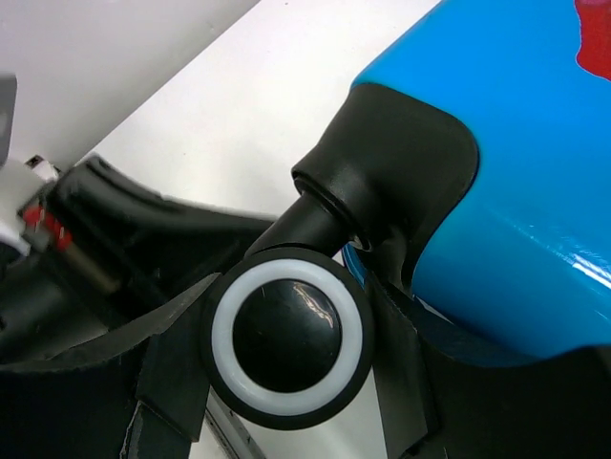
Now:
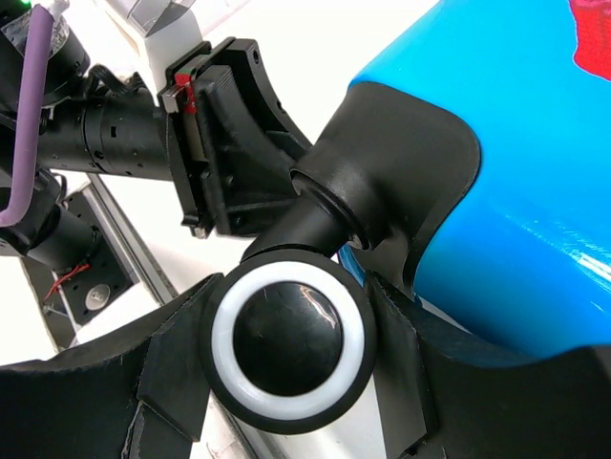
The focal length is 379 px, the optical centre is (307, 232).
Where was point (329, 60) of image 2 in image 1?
[318, 81]
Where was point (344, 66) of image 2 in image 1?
[333, 86]
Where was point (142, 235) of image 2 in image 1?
hidden
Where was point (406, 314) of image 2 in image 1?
on the gripper
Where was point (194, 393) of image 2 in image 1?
on the gripper
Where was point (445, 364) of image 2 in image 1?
on the gripper
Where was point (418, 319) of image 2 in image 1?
on the gripper
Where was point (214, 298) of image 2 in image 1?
on the gripper
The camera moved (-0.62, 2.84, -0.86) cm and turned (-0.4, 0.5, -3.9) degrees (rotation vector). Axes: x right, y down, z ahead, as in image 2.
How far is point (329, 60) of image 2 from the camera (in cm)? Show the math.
In image 1: (318, 81)
Lens distortion: small
Without the rotation = (318, 81) rotated by (0.4, -0.5, 3.9) degrees = (325, 79)
Parallax in y = 79 − 60 = 19 px
Pixels from centre = 79 − 232 = -153 px
Depth = (focal length × move down − pixels from centre × move ahead) / parallax = (379 × 2.84 − (-153) × (-0.86)) / 19 = (1076.36 − 131.58) / 19 = 944.78 / 19 = 49.7 cm
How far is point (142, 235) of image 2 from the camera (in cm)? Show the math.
In image 1: hidden, so can't triangulate
Depth by eye ≈ 44.6 cm
